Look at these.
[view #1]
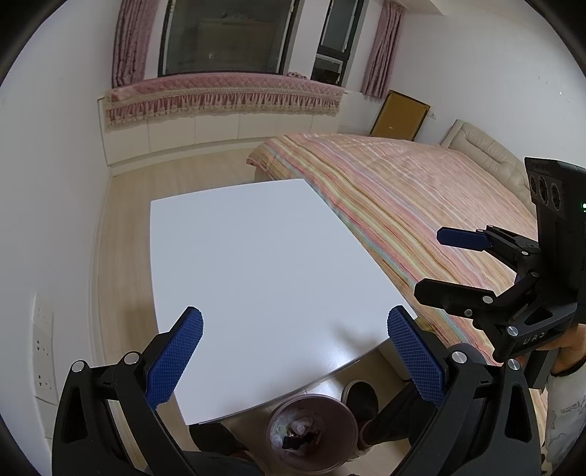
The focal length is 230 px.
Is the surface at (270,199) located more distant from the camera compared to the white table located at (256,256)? yes
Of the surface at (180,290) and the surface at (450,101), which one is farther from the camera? the surface at (450,101)
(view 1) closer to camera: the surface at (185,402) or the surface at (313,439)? the surface at (185,402)
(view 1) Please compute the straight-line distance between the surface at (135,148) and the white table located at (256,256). approx. 150.2 centimeters
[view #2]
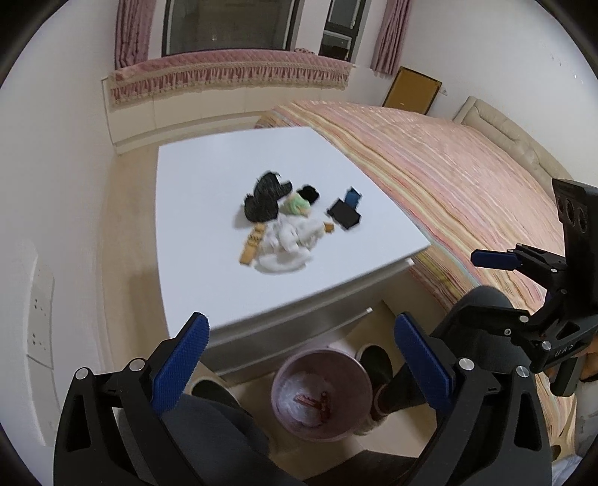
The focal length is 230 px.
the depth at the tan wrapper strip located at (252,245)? approx. 24.0 centimeters
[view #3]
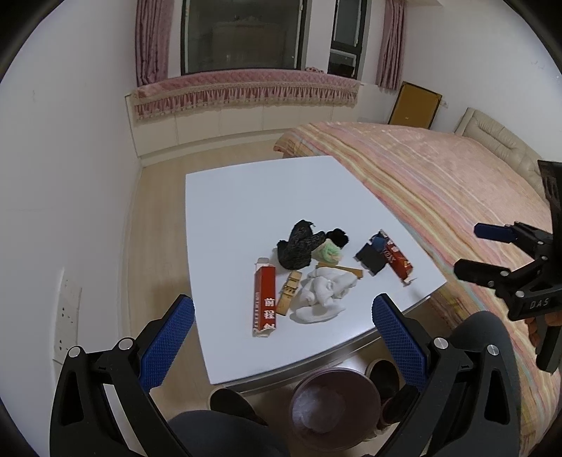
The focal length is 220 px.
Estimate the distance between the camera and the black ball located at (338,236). approx. 28.8 centimeters
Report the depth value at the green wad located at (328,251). approx. 27.0 centimeters
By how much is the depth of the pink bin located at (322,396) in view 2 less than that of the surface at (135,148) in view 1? 60.6 centimeters
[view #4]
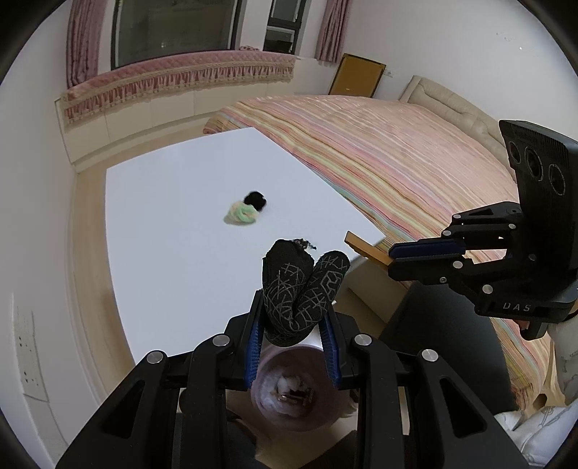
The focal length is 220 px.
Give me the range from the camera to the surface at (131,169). approx. 31.3 centimeters
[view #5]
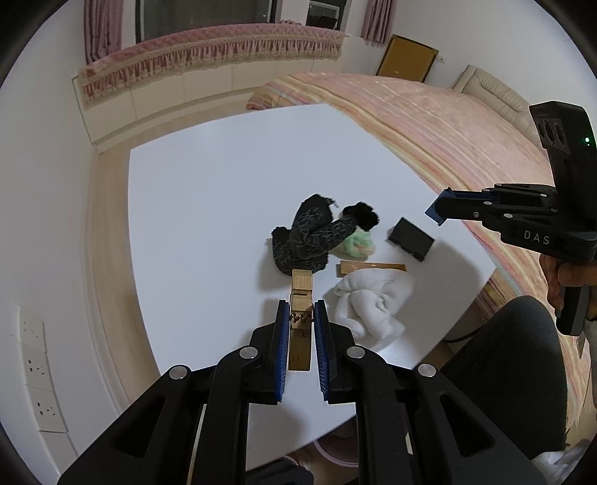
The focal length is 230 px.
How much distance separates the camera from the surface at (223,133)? approx. 27.0 centimeters
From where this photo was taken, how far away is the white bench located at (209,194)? approx. 20.8 centimeters
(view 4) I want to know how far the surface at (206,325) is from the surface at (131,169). approx. 32.9 centimeters
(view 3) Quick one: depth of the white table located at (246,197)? approx. 36.0 centimeters
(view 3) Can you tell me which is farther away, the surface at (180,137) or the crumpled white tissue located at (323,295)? the surface at (180,137)
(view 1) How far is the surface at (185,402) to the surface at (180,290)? approx. 14.4 centimeters
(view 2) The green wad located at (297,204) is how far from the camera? approx. 27.9 centimeters
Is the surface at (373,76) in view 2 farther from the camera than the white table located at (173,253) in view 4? yes
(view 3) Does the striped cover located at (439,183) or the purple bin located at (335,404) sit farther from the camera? the striped cover
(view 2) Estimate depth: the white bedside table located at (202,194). approx. 28.8 centimeters
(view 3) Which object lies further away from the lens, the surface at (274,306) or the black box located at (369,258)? the black box located at (369,258)
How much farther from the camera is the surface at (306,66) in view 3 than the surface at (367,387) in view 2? 140.7 centimeters
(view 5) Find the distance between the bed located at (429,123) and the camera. approx. 61.2 centimeters
